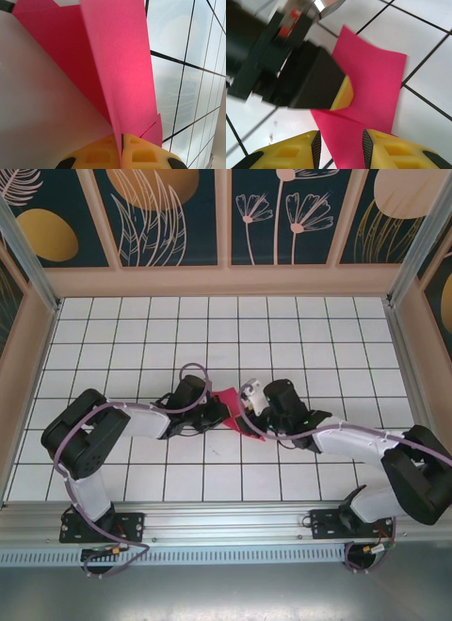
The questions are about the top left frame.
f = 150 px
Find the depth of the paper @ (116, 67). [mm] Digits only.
100

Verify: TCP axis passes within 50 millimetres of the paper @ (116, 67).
Yes

